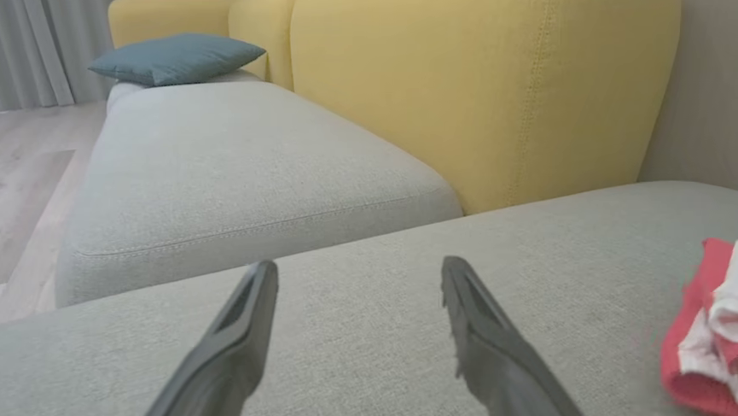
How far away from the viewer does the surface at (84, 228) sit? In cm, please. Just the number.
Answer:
49.4
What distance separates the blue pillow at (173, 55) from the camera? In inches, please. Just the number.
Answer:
57.8
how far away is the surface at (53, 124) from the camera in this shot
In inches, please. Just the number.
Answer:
98.2
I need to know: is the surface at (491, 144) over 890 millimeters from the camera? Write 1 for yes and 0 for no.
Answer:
0
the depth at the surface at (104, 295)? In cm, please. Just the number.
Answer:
44.6
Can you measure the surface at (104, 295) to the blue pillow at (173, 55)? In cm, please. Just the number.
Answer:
126.3
